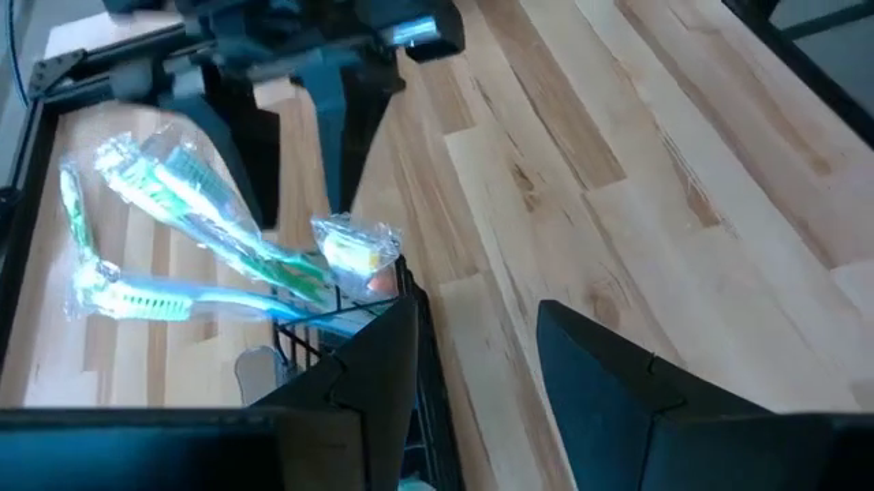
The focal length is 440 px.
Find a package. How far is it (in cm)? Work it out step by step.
Location: (359, 246)
Edge pixels: (324, 257), (398, 257)
Size in pixels = 398 - 324 = 74 px
Physical size ~ 2.5 cm
Distance from the camera = focal length * physical size / size in pixels = 440 * 2.5 / 74 = 14.9 cm
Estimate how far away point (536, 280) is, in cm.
33.4
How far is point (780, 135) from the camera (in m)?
0.363
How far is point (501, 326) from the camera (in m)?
0.321
